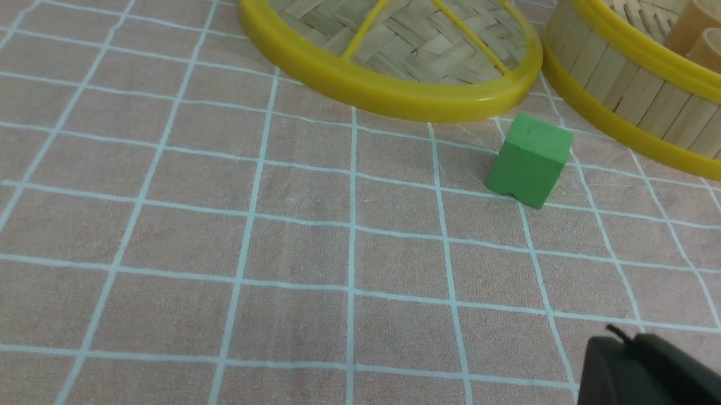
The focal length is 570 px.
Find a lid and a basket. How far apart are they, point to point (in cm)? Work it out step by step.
Lid: at (385, 57), depth ~ 36.1 cm
Basket: at (676, 120), depth ~ 37.5 cm
Offset across the image ~ 19.3 cm
Depth offset = 37.5 - 36.1 = 1.4 cm
Straight-line distance = sqrt(offset across the image**2 + depth offset**2) = sqrt(19.3**2 + 1.4**2) = 19.4 cm
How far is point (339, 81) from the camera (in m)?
0.347
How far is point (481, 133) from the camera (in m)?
0.367
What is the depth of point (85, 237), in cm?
24.2
